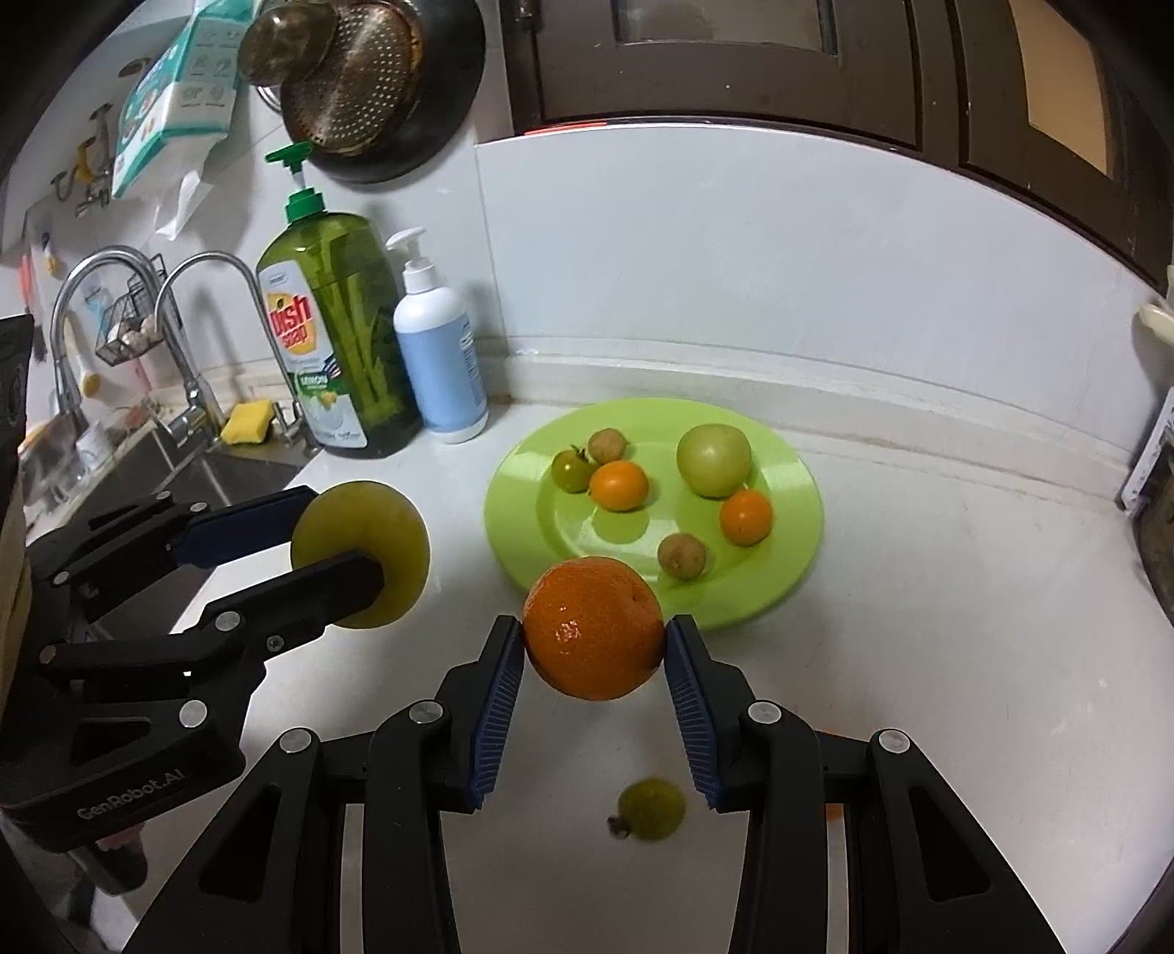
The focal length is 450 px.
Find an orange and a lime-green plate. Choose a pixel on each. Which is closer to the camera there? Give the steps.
Orange: at (593, 624), depth ≈ 10.7 cm
Lime-green plate: at (536, 525), depth ≈ 28.3 cm
Comparison: 10.7 < 28.3
Closer: orange
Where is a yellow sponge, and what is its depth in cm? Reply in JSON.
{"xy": [250, 419], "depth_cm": 46.4}
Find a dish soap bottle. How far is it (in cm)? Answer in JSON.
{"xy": [328, 282], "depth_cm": 26.6}
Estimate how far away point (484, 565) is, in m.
0.278
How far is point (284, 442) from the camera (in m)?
0.459
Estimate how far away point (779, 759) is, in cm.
6.2
